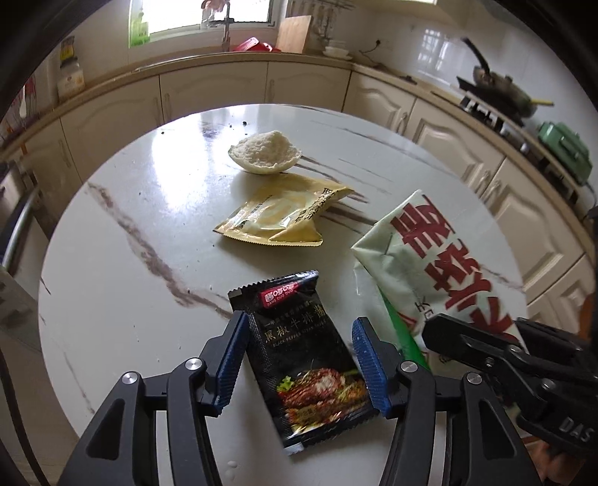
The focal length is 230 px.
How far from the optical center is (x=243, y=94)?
0.812 meters

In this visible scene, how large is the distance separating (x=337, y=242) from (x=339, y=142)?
0.247 meters

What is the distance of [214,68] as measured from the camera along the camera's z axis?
661mm

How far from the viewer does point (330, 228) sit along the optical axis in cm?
25.6

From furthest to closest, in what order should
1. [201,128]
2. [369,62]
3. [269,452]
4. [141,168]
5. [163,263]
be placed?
[369,62], [201,128], [141,168], [163,263], [269,452]

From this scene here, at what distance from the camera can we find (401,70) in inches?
44.99

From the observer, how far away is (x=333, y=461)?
5.09 inches

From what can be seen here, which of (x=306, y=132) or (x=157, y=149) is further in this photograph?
(x=306, y=132)

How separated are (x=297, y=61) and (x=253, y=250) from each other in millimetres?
1027

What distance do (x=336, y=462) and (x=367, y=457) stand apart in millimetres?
24

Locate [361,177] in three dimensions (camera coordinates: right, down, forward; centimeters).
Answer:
(9.3, -12.7, 33.0)

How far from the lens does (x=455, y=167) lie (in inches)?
27.96

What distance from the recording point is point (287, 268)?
0.718ft

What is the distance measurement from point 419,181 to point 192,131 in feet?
1.394

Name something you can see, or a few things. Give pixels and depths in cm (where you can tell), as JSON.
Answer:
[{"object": "black sauce sachet", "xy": [307, 354]}, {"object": "bag", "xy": [441, 254]}, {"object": "green appliance", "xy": [564, 149]}, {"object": "round marble table", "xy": [130, 261], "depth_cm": 20.6}, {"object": "yellow packet", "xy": [283, 213]}, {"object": "pan", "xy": [497, 89]}]

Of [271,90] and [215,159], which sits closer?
[215,159]

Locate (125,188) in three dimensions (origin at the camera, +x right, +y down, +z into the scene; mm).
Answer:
(-252, -110, 272)

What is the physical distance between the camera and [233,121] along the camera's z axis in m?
0.413
